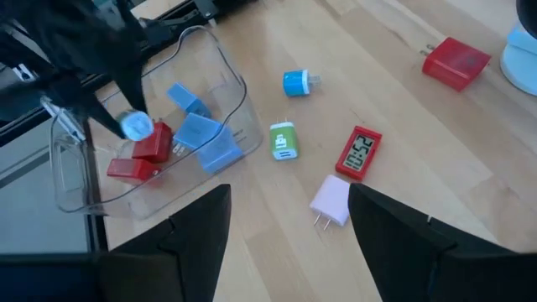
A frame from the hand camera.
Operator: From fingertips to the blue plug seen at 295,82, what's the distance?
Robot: 29.8 cm.
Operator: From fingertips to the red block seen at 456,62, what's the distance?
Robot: 33.8 cm.
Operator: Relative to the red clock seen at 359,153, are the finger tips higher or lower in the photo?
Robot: Lower.
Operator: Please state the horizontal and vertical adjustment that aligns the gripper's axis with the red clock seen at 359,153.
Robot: 10.1 cm right and 6.5 cm down.
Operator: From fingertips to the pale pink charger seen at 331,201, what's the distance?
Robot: 20.9 cm.
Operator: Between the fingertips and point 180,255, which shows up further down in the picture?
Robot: Point 180,255.
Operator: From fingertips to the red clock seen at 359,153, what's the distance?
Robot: 24.6 cm.
